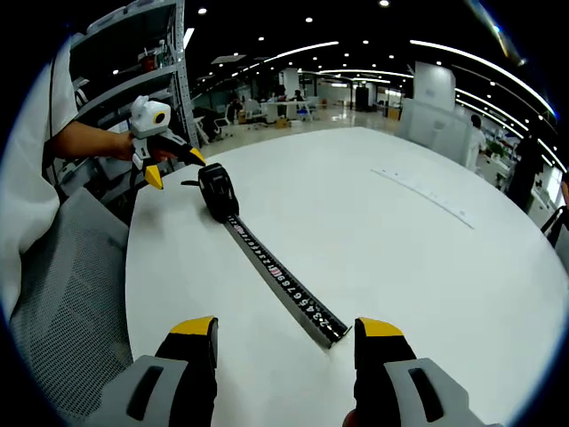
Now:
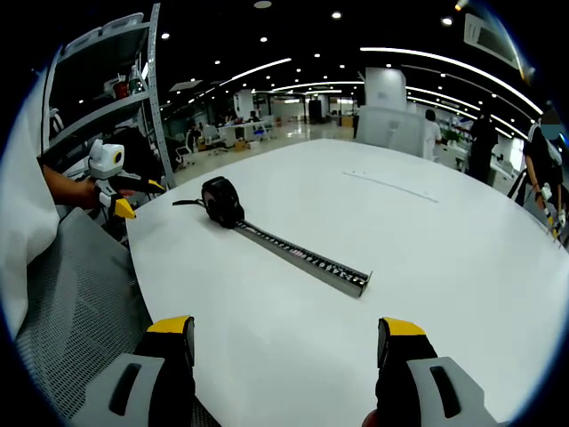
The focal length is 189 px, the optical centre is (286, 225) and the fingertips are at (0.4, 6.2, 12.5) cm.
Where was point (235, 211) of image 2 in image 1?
[229, 203]
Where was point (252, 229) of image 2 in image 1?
[240, 228]
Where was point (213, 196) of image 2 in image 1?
[206, 185]
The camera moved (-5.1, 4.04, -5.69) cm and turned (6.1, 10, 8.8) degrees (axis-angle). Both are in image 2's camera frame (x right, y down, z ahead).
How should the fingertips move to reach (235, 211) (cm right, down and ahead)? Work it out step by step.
In image 1: (229, 203)
Lens distortion: small
Corrected for the turn = (229, 203) rotated by (-6.1, -10, -8.8) degrees = (190, 235)
Shift in x = 190 − 235 = -45 px
Pixels from centre = 190 − 286 = -96 px
Depth = (focal length × move right − pixels from centre × move ahead) ÷ shift = (189 × (-5.1) − (-96) × (-5.69)) ÷ (-45) = (-963.9 − 546.24) ÷ (-45) = -1510.14 ÷ (-45) = 33.6 cm
Right of the camera ≈ -9.4 cm
Down from the camera ≈ -2.6 cm
Offset = (right, down, depth) − fingertips = (-9.4, -2.6, 33.6) − (0.4, 6.2, 12.5) = (-9.8, -8.8, 21.1) cm
Would closing now pinch that exact spot? no
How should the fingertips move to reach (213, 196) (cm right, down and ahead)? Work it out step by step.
In image 1: (206, 185)
Lens distortion: small
Corrected for the turn = (206, 185) rotated by (-6.1, -10, -8.8) degrees = (161, 219)
Shift in x = 161 − 213 = -52 px
Pixels from centre = 161 − 286 = -125 px
Depth = (focal length × move right − pixels from centre × move ahead) ÷ shift = (189 × (-5.1) − (-125) × (-5.69)) ÷ (-52) = (-963.9 − 711.25) ÷ (-52) = -1675.15 ÷ (-52) = 32.2 cm
Right of the camera ≈ -13.3 cm
Down from the camera ≈ -5.3 cm
Offset = (right, down, depth) − fingertips = (-13.3, -5.3, 32.2) − (0.4, 6.2, 12.5) = (-13.7, -11.5, 19.7) cm
Would closing now pinch that exact spot? no
